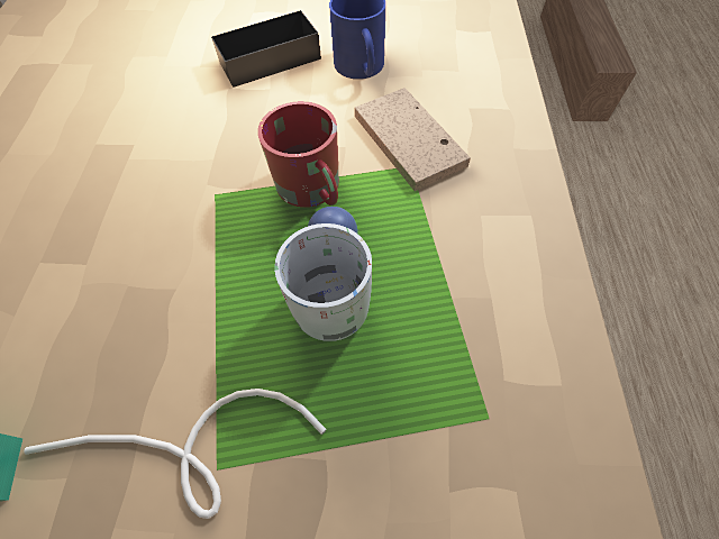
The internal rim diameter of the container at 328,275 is 8 cm.
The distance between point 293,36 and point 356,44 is 16 cm.
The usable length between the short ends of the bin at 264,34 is 14 cm.
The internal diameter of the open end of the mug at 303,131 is 8 cm.
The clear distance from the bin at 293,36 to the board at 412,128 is 14 cm.
